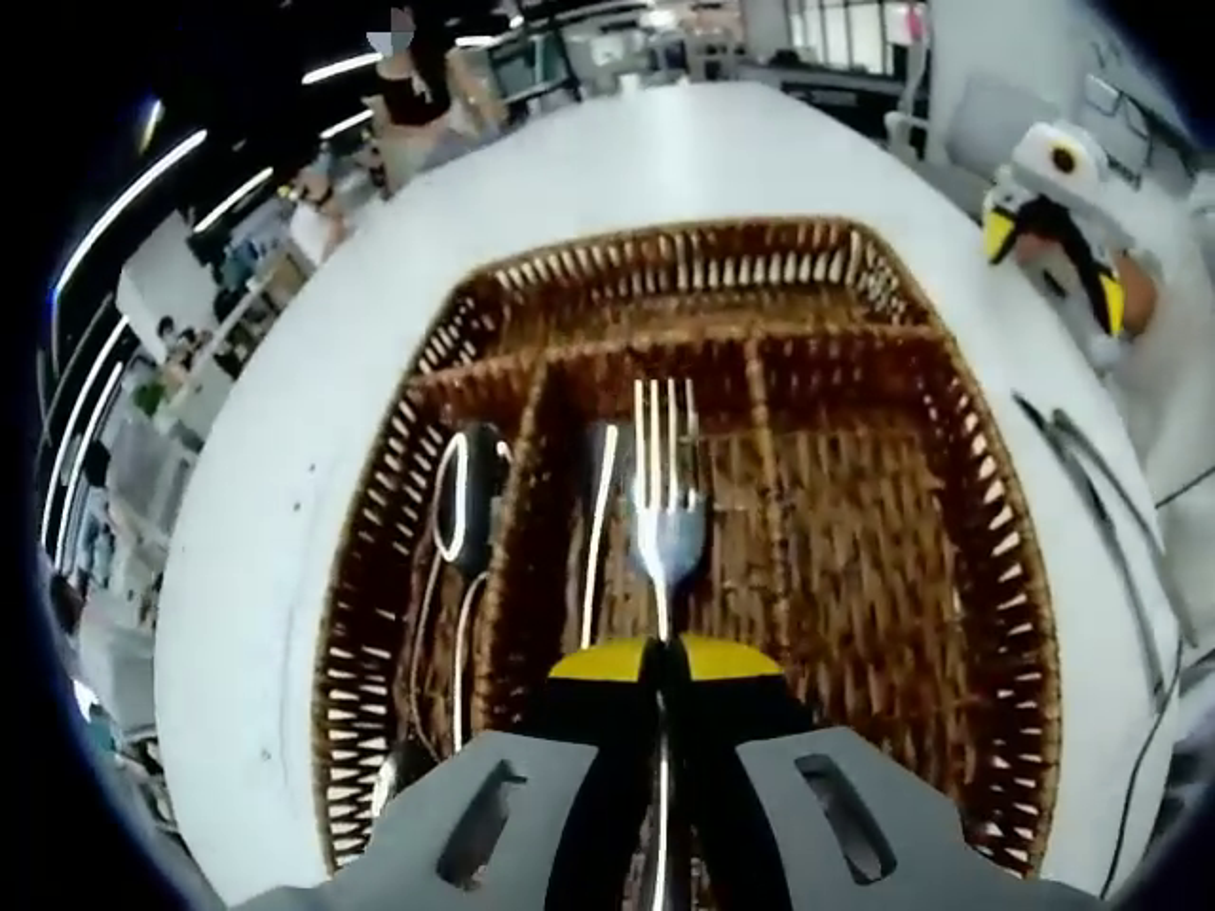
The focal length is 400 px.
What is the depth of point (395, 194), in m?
0.833
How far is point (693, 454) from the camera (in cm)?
15.6
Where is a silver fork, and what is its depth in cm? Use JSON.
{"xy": [669, 503], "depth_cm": 14.7}
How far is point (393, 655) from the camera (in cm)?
14.2
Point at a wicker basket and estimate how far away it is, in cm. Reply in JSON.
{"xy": [876, 560], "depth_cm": 13.0}
